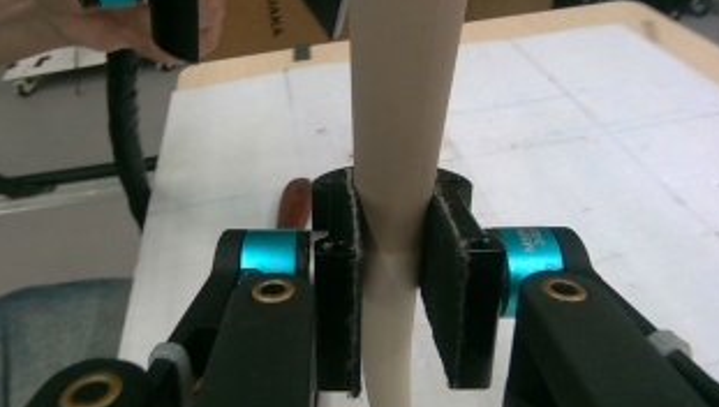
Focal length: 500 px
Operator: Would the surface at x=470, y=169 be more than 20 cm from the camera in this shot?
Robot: yes
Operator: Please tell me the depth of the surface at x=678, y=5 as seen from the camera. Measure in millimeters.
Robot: about 1293 mm
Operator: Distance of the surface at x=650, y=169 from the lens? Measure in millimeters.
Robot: about 380 mm
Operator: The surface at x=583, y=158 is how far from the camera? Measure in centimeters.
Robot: about 40 cm
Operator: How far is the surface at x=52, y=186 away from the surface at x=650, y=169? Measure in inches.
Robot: about 63 in
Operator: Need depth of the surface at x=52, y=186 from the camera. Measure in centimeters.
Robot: about 148 cm
